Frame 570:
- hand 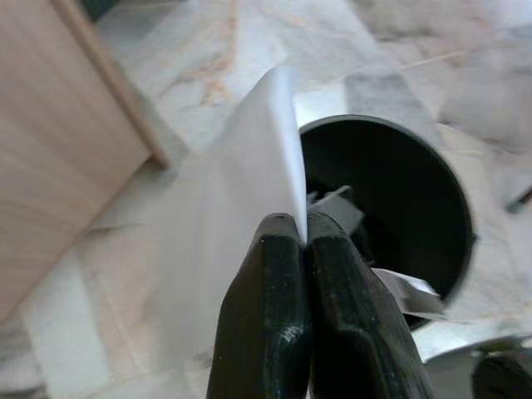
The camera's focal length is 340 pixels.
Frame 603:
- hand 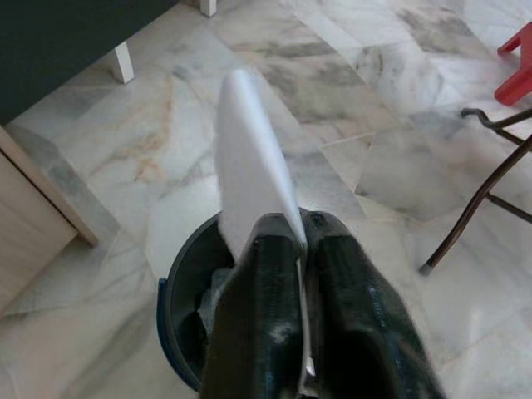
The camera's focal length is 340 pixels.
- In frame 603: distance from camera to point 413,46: 122 centimetres
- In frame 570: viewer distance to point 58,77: 36 centimetres
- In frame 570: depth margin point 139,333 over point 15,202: 22 centimetres
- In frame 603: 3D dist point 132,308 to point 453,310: 73 centimetres
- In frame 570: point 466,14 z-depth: 90 centimetres
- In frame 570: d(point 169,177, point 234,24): 43 centimetres
